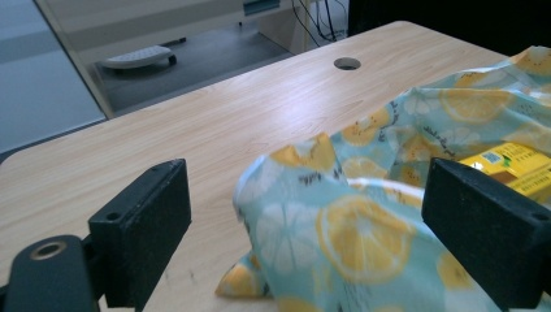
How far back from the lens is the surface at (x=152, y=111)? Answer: 44.5 centimeters
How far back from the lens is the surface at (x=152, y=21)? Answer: 120.5 centimeters
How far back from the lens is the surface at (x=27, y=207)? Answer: 32.5 centimeters
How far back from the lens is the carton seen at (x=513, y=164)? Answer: 19.3 centimeters
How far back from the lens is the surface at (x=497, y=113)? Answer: 21.9 centimeters
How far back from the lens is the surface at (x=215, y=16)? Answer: 133.2 centimeters
